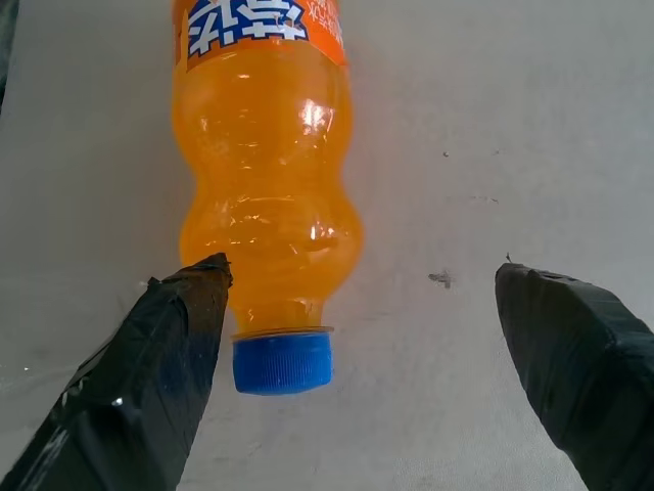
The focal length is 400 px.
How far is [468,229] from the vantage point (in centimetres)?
15.3

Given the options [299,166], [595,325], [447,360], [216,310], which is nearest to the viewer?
[595,325]

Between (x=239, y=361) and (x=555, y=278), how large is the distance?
0.079 m

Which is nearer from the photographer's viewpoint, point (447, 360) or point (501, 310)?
point (501, 310)

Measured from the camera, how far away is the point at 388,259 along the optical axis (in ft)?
0.490

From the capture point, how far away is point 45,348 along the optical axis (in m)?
0.137

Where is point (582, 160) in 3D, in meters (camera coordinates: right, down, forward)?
(0.107, -0.035, 0.163)

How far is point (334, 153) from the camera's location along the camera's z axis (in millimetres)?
121

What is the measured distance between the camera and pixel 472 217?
0.155 meters

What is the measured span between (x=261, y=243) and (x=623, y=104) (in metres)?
0.171

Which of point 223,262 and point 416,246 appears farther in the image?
point 416,246

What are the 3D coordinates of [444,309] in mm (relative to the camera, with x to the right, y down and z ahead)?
(44, 23, 144)

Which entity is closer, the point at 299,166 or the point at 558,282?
the point at 558,282

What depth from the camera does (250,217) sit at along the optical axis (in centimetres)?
10.9

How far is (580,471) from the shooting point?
0.226 feet

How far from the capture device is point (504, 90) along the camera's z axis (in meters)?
0.173

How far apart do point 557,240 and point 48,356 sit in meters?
0.189

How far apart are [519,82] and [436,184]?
65 mm

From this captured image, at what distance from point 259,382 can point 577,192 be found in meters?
0.141

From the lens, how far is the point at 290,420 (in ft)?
0.433

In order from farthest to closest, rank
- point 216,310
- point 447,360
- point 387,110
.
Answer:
point 387,110 > point 447,360 > point 216,310

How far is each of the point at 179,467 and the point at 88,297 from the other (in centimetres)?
9.6

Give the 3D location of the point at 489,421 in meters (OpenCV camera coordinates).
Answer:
(0.056, 0.059, 0.133)
